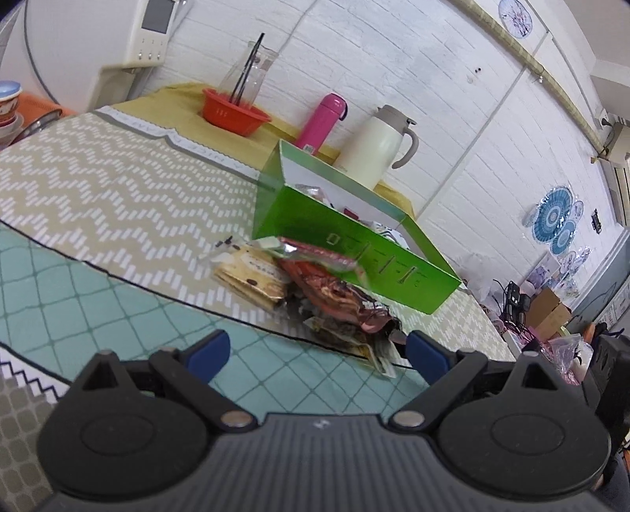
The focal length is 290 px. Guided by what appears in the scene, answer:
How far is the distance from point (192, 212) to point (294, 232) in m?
0.106

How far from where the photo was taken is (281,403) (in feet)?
0.548

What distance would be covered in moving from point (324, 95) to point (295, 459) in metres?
0.838

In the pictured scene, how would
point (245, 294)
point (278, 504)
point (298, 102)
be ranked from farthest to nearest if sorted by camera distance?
1. point (298, 102)
2. point (245, 294)
3. point (278, 504)

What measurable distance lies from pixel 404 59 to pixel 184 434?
36.33 inches

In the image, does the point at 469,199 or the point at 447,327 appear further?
the point at 469,199

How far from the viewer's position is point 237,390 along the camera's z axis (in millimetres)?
157

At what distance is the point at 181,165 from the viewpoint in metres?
0.335

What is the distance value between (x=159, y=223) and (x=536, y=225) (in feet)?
4.847

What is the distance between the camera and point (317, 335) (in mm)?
239

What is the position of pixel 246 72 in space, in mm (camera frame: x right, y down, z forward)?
(-175, -421, 539)

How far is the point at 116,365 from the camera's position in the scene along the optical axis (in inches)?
2.83

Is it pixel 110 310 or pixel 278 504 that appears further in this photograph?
pixel 110 310

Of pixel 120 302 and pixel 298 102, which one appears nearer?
pixel 120 302

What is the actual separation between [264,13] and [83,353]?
82.5 cm

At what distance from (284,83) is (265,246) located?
0.635 meters

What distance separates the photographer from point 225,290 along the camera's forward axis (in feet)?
0.718

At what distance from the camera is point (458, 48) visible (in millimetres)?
663

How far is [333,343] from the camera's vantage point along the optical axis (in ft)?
0.792

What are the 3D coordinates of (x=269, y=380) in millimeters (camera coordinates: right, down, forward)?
(-36, 77, 176)

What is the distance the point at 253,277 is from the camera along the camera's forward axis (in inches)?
8.88

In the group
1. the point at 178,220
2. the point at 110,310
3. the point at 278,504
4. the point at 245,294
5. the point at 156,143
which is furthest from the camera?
the point at 156,143

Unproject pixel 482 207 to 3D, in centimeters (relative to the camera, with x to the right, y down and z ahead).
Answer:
(62.1, -21.4, 102.2)
